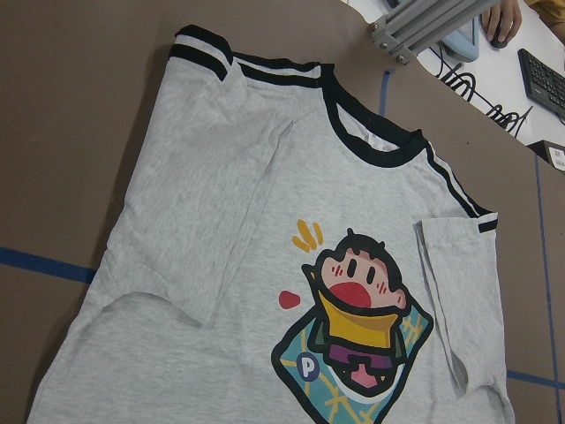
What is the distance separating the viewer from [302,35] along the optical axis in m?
0.469

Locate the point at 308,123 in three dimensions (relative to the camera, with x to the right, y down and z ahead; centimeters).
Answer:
(2.7, -9.8, 44.0)

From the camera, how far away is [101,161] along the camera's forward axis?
30.9cm

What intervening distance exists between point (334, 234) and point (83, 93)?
0.845 ft

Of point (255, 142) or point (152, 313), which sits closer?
point (152, 313)

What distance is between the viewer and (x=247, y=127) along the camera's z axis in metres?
0.388

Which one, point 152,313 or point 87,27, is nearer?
point 152,313

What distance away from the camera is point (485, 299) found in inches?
20.81

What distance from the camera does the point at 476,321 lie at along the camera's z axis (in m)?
0.510

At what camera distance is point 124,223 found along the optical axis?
29.3 cm

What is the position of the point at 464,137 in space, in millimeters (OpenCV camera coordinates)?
(276, -117, 623)

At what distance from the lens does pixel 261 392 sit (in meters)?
0.334

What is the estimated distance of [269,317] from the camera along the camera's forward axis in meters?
0.355

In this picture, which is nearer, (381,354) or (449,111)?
(381,354)

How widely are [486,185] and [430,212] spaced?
0.167m

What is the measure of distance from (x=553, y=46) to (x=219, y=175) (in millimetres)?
1390

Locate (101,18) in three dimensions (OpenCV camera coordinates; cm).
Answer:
(-14.9, -16.0, 33.4)

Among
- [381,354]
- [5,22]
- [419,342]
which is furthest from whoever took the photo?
[419,342]

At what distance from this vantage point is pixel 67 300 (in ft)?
0.893

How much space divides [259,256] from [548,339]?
1.701 feet

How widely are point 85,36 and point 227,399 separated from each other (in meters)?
0.305

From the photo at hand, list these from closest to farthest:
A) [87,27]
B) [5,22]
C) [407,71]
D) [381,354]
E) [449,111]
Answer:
[5,22] < [87,27] < [381,354] < [407,71] < [449,111]

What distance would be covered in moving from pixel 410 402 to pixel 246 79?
0.367m
